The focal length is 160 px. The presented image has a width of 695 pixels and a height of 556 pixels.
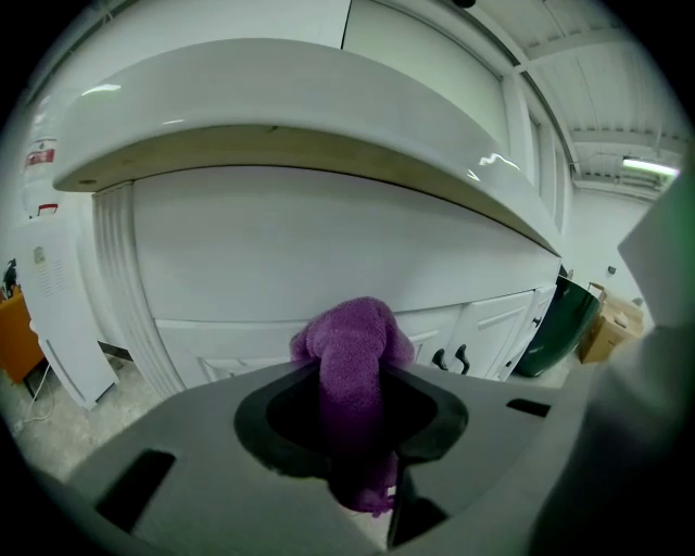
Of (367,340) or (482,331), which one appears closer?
(367,340)

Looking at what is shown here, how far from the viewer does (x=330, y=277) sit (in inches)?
3.91

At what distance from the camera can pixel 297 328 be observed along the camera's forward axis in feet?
0.340

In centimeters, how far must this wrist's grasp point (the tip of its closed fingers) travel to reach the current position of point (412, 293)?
6.0

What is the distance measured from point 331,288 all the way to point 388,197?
0.066 m

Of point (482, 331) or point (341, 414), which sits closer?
point (341, 414)

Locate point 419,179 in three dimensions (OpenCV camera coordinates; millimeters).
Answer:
(40, -54, 79)

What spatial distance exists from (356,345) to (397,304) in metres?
0.056

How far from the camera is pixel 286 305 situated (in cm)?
9.7

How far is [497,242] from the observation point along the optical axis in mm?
140

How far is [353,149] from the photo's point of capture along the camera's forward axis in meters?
0.056

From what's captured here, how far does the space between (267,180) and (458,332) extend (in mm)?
233

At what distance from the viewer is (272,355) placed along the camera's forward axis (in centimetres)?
10.4

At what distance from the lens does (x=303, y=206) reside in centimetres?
8.1

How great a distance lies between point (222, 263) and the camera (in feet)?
0.253

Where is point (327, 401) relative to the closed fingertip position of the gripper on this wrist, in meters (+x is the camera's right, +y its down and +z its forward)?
(-0.019, 0.011, -0.037)

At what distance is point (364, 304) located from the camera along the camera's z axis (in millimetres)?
97

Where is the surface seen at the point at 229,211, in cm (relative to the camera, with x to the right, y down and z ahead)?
(-6.1, -3.4, 7.0)

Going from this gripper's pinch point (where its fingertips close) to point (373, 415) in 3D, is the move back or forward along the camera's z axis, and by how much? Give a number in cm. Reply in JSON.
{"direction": "back", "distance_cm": 4.2}

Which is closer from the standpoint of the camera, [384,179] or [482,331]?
[384,179]

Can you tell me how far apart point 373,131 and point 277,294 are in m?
0.094

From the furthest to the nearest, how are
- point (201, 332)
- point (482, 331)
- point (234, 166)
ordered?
point (482, 331)
point (201, 332)
point (234, 166)

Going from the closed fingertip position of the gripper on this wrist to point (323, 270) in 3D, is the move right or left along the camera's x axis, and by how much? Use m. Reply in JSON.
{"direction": "left", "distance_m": 0.023}

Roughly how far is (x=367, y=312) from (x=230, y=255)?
0.083m

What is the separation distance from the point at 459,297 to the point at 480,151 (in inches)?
5.04

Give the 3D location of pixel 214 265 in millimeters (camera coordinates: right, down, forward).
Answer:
(-74, -6, 76)

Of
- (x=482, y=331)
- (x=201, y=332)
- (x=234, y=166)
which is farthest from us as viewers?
(x=482, y=331)
